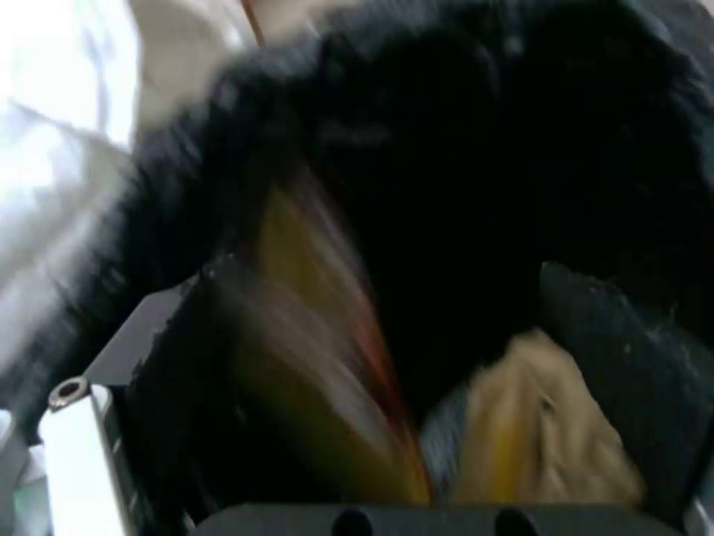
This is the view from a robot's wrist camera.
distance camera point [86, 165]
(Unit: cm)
Approximately 38.0 cm.
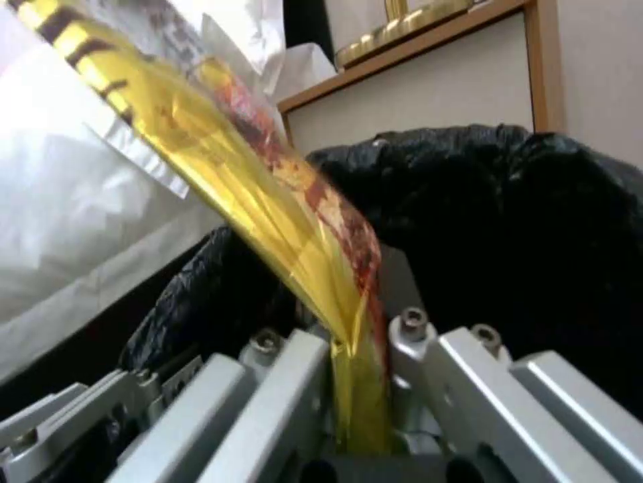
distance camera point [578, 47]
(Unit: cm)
Approximately 62.8 cm.
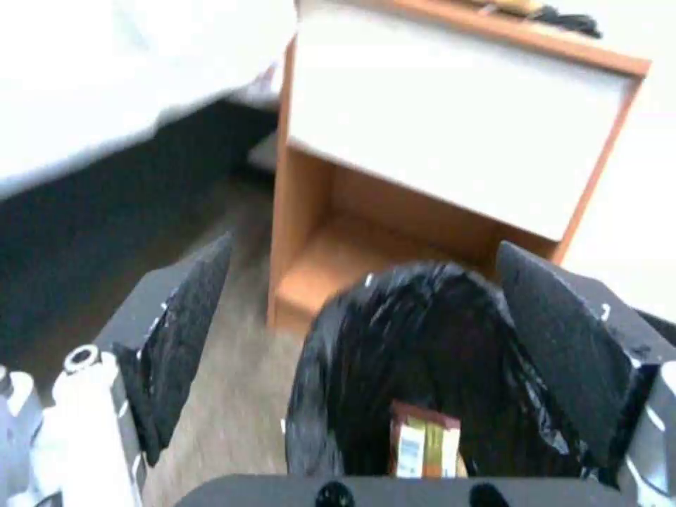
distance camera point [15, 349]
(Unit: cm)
Approximately 29.3 cm.
